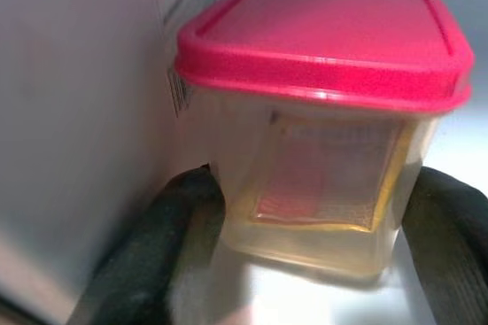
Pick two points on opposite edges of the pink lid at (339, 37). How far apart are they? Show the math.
Real size ≈ 6.0 cm
Edges: (189, 22), (470, 50)
Size in pixels = √((470 − 189)² + (50 − 22)²) = 282 px
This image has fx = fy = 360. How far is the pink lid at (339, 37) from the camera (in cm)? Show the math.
Distance from the camera = focal length × real size ÷ size in pixels = 360 × 6.0 ÷ 282 = 7.7 cm
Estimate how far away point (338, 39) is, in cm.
7.4
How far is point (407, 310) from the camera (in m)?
0.11
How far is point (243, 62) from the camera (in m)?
0.07
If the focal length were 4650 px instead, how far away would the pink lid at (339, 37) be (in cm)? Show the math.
Distance from the camera = focal length × real size ÷ size in pixels = 4650 × 6.0 ÷ 282 = 98.9 cm
